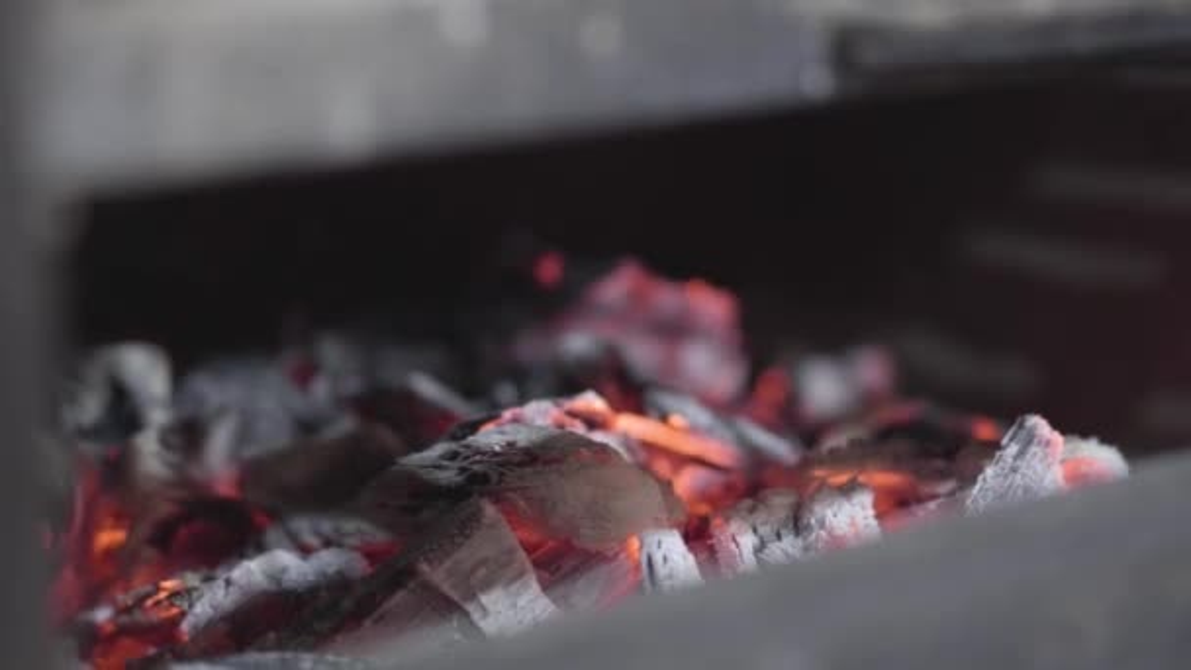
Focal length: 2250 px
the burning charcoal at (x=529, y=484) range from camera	65.1 cm
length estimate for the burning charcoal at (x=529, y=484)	9.2 cm
